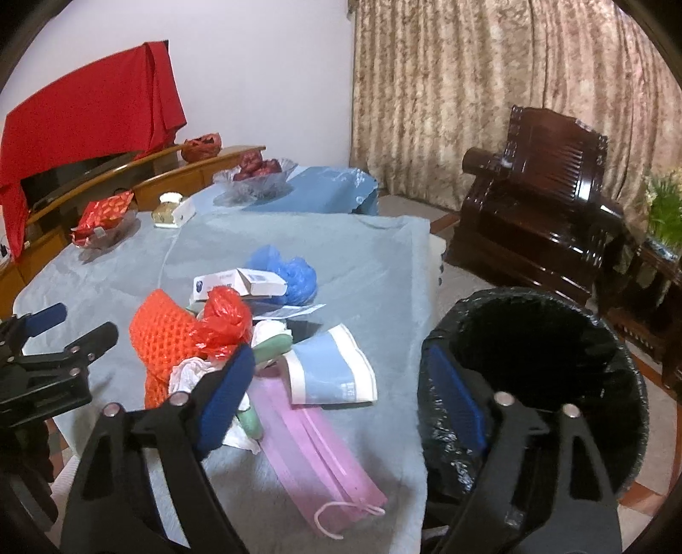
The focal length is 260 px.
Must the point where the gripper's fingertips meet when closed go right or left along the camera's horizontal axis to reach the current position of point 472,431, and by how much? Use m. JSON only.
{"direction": "right", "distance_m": 0.039}

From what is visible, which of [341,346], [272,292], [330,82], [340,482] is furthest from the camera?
[330,82]

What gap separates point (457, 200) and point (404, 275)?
6.251ft

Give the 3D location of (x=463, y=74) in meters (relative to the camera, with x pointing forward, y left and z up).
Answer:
(1.348, -0.916, 1.537)

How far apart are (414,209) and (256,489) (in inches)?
81.82

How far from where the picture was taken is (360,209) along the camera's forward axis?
1034mm

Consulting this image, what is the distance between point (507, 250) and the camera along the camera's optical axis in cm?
103.2

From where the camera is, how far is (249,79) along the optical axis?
4.655 ft

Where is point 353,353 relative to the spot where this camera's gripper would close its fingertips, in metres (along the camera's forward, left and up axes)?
(0.109, -0.009, -0.033)

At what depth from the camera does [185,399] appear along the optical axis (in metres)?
0.065

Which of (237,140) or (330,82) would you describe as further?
(330,82)

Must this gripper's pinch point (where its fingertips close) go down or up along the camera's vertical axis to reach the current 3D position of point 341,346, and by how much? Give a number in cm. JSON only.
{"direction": "down", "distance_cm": 2.8}

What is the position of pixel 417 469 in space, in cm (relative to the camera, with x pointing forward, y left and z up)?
(16.1, -6.0, -15.1)

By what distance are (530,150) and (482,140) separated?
462 mm

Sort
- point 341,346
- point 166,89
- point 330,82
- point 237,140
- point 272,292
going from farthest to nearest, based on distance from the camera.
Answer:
1. point 330,82
2. point 237,140
3. point 166,89
4. point 272,292
5. point 341,346

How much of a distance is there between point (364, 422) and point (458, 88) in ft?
7.170

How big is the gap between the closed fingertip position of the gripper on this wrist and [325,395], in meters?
0.099

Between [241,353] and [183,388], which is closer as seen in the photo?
[241,353]

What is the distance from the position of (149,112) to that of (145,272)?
42.74 inches

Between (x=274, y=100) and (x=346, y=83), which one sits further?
(x=346, y=83)

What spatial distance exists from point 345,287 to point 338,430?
20.9 cm

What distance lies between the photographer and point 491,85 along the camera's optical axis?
4.059ft

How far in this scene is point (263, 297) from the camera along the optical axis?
289 mm

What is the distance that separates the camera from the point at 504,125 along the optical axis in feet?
4.381

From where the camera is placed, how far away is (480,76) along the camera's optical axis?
126.8 cm

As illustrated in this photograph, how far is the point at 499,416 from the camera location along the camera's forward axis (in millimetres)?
61

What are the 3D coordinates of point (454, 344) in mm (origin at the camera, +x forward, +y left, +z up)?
(257, -121, -70)
